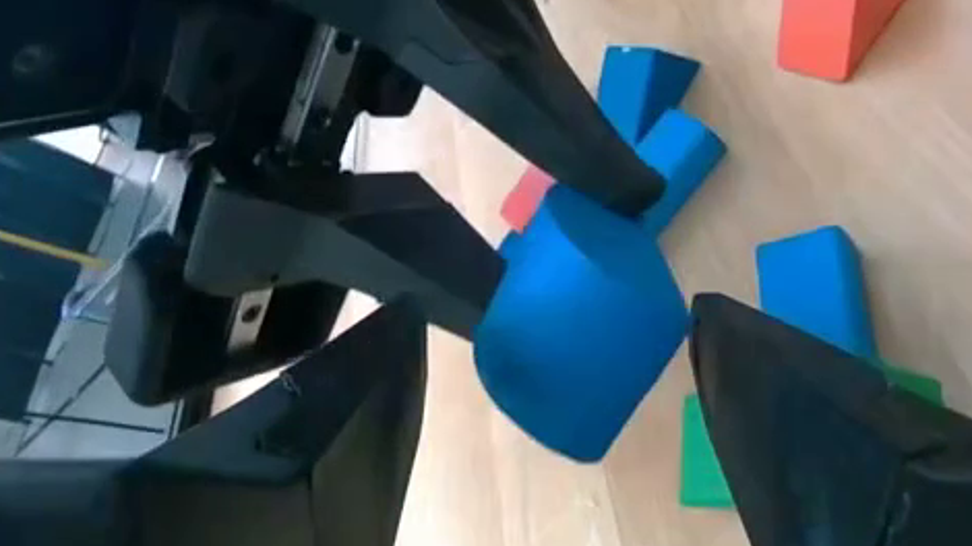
If the rule is 'grab the blue block at pixel [648, 75] unless it is closer to the camera than the green block at pixel [706, 493]', should the blue block at pixel [648, 75] be grabbed?
a) yes
b) no
-> a
If the two objects were actually the same size, which would look smaller in the image, the blue block at pixel [648, 75] or the green block at pixel [706, 493]?
a) the blue block
b) the green block
-> a
Taking rightward in the camera view as positive, is the sideways position of the blue block at pixel [648, 75] minus that of the gripper negative or positive?
a) negative
b) positive
-> b
